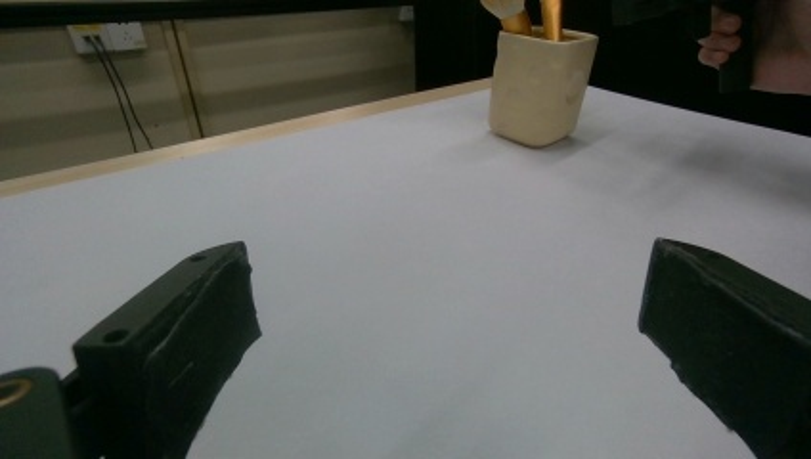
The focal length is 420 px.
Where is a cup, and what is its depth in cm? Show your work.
Position in the image: (542, 85)
Edge pixels: (529, 146), (548, 41)
Size in the image = √((548 - 529)² + (146 - 41)²) = 107 px
Real size ≈ 10.4 cm
Depth = focal length × real size / size in the image = 420 × 10.4 / 107 = 40.8 cm
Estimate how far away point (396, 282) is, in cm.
26.2
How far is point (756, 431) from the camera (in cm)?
6.4
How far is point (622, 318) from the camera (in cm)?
24.0
